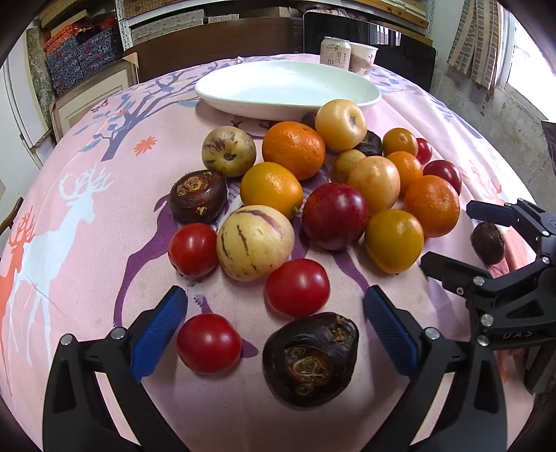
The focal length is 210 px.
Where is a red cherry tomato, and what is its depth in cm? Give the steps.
Pixel: (296, 289)
Edge pixels: (273, 308), (324, 269)
Size in the image = sqrt((324 - 273)^2 + (308 - 269)^2) = 64 px
Real size: about 3.1 cm
Distance = focal length * real size / size in the image = 210 * 3.1 / 64 = 10.2 cm
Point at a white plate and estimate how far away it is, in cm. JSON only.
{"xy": [278, 90], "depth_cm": 27.5}
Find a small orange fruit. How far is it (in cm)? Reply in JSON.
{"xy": [292, 145], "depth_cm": 13.7}
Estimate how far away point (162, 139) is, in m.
0.207
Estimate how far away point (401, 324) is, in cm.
7.0
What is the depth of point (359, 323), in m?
0.104
